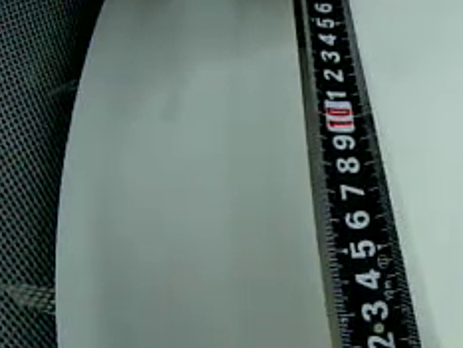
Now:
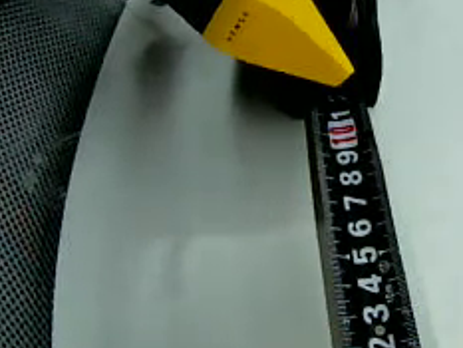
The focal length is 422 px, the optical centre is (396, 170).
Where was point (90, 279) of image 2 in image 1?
[109, 120]
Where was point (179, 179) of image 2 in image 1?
[194, 30]
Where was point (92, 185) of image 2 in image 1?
[114, 50]
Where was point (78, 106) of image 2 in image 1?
[97, 5]
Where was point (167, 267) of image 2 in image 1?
[181, 94]
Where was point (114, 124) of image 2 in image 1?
[135, 3]
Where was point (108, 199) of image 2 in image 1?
[129, 57]
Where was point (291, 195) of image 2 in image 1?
[290, 29]
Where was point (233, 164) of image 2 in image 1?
[241, 13]
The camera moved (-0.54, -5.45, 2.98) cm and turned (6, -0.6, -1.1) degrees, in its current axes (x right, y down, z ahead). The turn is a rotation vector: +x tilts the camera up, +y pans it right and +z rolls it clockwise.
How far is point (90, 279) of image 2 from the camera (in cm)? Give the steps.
Match in image 1: (109, 120)
Lens distortion: too large to triangulate
Depth ~ 14.0 cm
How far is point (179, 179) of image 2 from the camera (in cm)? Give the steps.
Match in image 1: (194, 30)
Lens distortion: too large to triangulate
Depth ~ 15.9 cm
